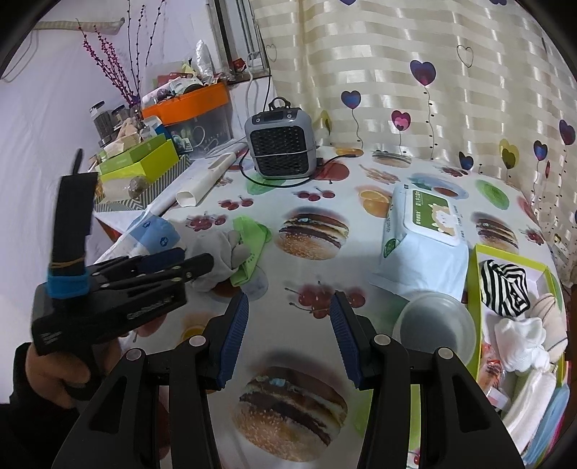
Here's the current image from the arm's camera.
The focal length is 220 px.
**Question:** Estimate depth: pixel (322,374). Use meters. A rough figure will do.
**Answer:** 0.17 m

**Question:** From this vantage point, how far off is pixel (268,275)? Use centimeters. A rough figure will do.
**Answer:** 26 cm

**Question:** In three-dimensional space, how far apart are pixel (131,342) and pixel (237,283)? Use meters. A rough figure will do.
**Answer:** 0.17 m

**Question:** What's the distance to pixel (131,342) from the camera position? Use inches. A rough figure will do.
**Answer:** 8 in

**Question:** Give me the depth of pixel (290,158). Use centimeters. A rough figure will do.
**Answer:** 37 cm

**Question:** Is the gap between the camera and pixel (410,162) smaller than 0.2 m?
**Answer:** no

